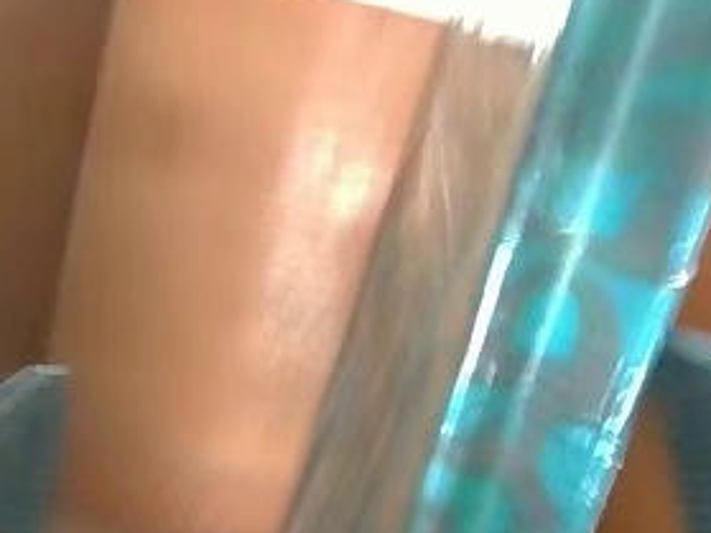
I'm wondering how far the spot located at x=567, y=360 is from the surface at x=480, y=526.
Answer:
16 mm
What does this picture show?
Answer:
It is a blurry close-up of a shiny, clear-looking item with turquoise and grey patterns, beside a brownish-grey strip and a smooth tan surface.
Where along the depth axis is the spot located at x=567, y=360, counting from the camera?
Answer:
86 mm
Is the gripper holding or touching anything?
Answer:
It can't be told for sure, because the view is a blurry close-up and no clear grip on an object can be seen.
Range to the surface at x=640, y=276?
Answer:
85 mm
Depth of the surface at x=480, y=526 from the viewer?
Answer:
89 mm
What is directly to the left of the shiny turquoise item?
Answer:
A blurry brownish-grey strip is directly to its left.
